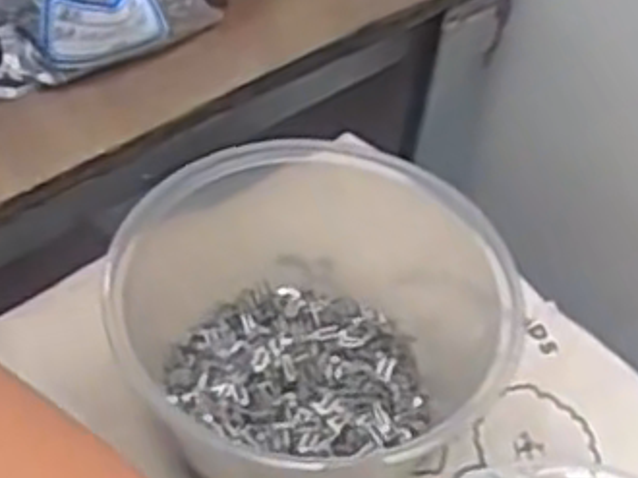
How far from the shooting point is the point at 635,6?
593mm

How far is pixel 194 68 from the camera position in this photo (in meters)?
0.54

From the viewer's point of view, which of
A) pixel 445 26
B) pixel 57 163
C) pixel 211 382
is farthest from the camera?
pixel 445 26

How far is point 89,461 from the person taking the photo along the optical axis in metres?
0.24

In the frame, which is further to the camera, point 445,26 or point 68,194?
point 445,26

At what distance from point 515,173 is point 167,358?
0.29m

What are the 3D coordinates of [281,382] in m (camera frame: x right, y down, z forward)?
(-0.014, 0.054, 0.441)

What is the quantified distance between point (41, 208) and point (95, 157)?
0.04 meters

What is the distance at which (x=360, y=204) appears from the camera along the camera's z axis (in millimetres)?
512

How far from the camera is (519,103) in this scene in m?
0.66

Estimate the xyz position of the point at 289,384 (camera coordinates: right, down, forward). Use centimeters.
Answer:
(-1.1, 5.5, 44.2)

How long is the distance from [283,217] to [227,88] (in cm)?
6.8

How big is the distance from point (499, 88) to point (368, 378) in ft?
0.87

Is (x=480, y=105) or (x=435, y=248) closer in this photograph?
(x=435, y=248)

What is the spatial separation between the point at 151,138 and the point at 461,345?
16.3 centimetres

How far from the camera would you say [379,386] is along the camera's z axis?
0.45 m

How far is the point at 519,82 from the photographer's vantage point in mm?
653

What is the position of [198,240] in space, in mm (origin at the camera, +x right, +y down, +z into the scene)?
(-56, 1, 532)

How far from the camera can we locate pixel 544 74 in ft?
2.10

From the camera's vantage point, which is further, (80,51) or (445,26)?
(445,26)

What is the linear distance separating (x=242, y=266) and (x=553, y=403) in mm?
150

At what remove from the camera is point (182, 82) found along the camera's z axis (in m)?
0.54

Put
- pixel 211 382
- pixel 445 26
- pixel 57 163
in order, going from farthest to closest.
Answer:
pixel 445 26, pixel 57 163, pixel 211 382
